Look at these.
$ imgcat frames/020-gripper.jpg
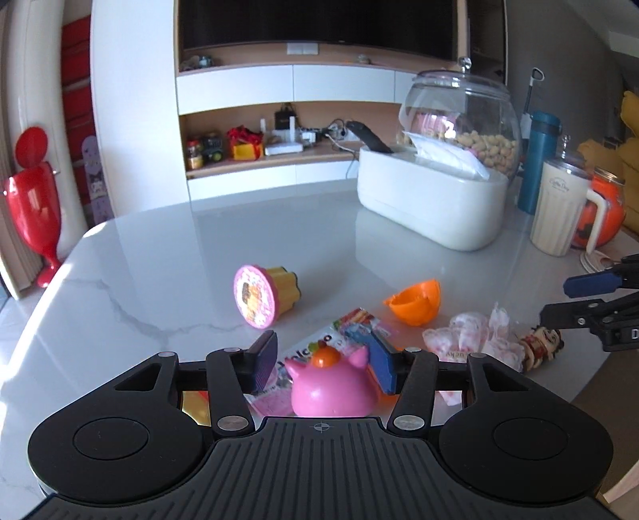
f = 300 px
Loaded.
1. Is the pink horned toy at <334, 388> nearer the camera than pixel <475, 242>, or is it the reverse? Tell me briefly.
The pink horned toy at <334, 388> is closer to the camera.
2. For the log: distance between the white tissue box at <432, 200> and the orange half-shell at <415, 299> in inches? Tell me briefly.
The distance is about 6.6 inches.
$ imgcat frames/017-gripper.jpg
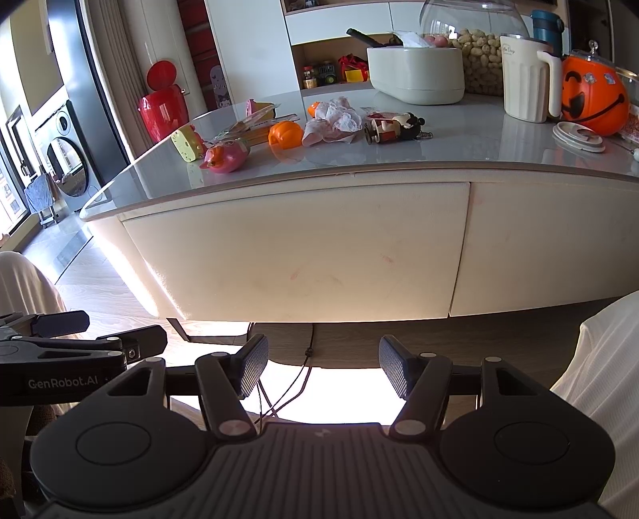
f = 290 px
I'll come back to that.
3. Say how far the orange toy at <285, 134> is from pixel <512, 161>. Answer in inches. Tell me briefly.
About 9.9 inches apart.
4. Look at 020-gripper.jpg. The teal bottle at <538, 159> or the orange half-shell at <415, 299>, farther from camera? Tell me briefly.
The farther one is the teal bottle.
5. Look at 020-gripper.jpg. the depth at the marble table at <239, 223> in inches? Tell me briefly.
It's roughly 19.0 inches from the lens.
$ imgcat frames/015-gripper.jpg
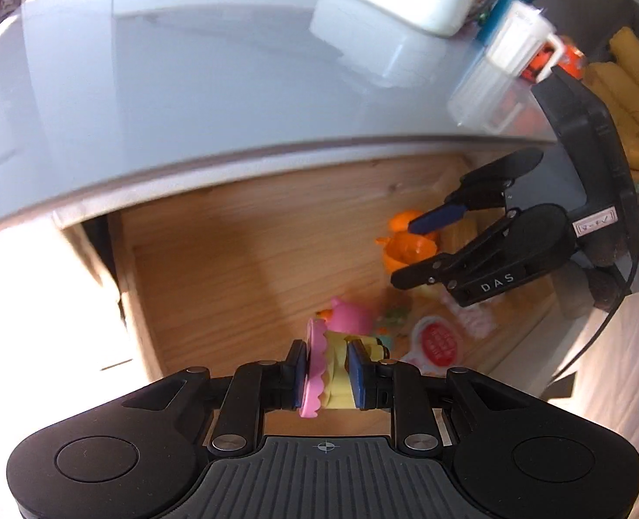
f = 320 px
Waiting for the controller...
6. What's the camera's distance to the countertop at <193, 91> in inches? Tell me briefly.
Looks like 5.9 inches.
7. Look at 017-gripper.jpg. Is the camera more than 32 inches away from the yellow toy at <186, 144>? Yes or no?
no
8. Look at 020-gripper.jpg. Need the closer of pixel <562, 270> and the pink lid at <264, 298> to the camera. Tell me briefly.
Closer: the pink lid at <264, 298>
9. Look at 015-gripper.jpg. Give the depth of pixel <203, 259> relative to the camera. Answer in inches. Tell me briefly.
10.8 inches.
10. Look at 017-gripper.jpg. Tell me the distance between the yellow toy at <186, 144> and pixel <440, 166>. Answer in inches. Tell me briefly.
My estimate is 12.8 inches.
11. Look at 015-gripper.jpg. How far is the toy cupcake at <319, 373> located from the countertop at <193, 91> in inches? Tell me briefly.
Best guess: 6.1 inches.
